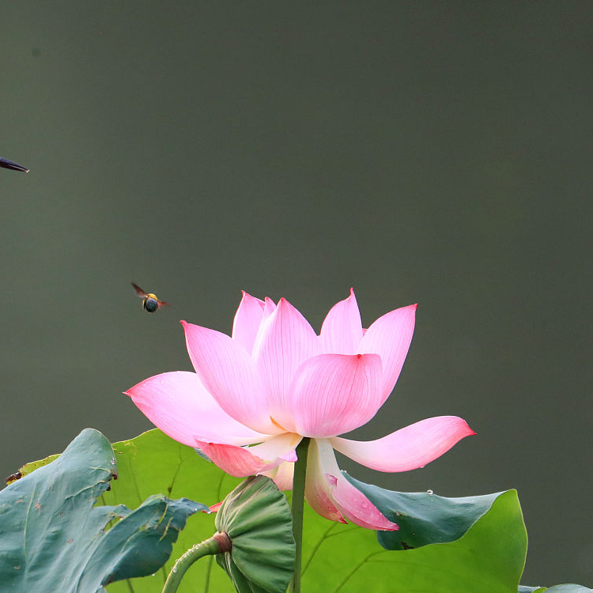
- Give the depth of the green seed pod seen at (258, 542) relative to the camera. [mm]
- 887 millimeters
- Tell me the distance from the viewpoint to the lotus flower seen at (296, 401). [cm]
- 91.0 centimeters
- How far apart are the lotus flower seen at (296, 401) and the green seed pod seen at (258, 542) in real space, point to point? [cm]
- 10.6 centimeters
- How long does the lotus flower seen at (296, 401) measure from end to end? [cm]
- 25.9 centimeters
